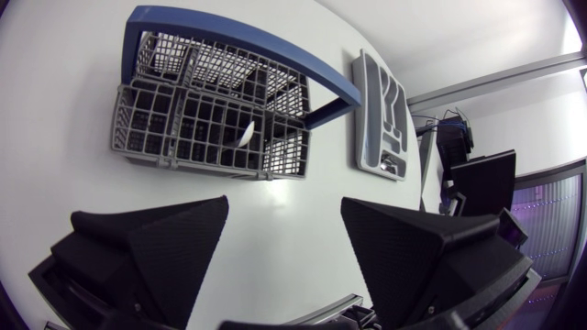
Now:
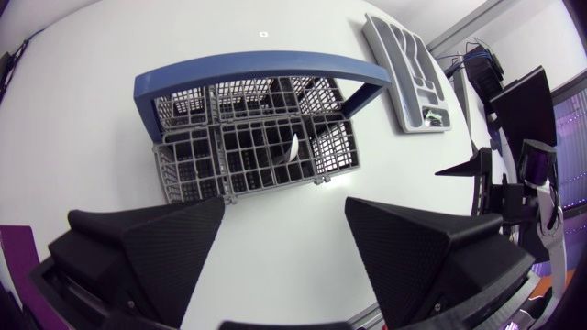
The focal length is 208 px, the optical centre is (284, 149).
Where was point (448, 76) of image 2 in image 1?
[418, 134]
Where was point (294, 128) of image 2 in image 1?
[254, 119]
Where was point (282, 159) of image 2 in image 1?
[233, 142]
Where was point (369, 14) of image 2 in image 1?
[364, 50]
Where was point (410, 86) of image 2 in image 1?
[377, 128]
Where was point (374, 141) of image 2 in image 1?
[326, 165]
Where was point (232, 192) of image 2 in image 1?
[174, 156]
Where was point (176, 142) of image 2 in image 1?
[141, 89]
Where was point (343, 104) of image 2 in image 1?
[308, 114]
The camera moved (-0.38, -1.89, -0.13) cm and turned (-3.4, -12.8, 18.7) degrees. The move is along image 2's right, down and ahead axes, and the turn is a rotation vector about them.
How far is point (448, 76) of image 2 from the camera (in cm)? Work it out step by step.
Match in image 1: (418, 134)
Lens distortion: too large to triangulate
Estimated depth: about 103.2 cm
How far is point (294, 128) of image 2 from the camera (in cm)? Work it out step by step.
Match in image 1: (254, 119)
Lens distortion: small
With the camera's turn undone = (254, 119) rotated by (3.4, 12.8, -18.7) degrees = (290, 111)
Disparity in y = 111 - 128 = -17 px
Pixels from centre = 111 - 149 = -38 px
Depth = (focal length * move down - pixels from centre * move ahead) / disparity = (208 * (-1.89) - (-38) * (-0.13)) / (-17) = (-393.12 - 4.94) / (-17) = -398.06 / (-17) = 23.4 cm
